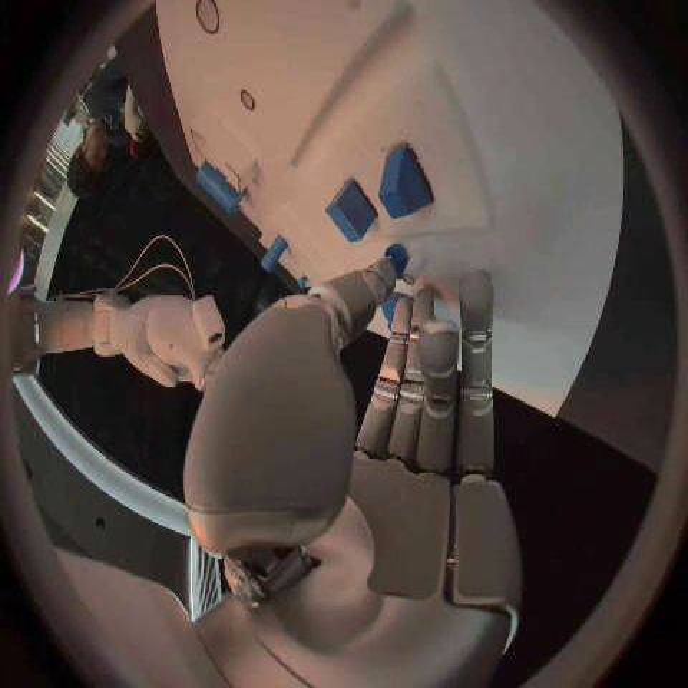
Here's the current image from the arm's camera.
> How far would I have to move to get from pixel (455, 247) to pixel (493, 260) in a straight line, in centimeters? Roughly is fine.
Approximately 2 centimetres.
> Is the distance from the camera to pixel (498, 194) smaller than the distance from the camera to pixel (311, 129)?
yes
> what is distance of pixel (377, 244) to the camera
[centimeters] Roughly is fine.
Depth: 12 centimetres.
